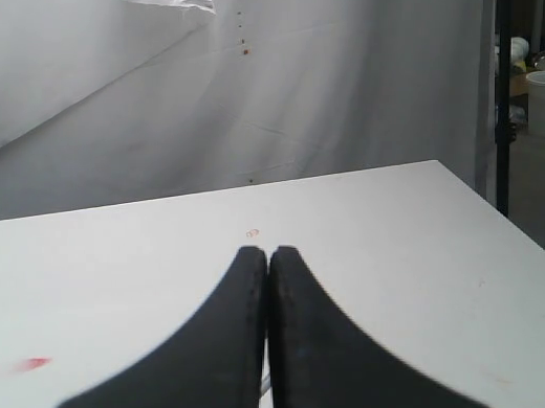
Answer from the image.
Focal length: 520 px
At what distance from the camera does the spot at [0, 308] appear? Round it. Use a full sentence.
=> The estimated depth of the spot at [0, 308] from the camera is 50cm.
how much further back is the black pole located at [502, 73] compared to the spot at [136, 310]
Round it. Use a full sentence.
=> Compared with the spot at [136, 310], the black pole located at [502, 73] is farther from the lens by 37cm.
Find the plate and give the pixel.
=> I don't see any plate in this image.
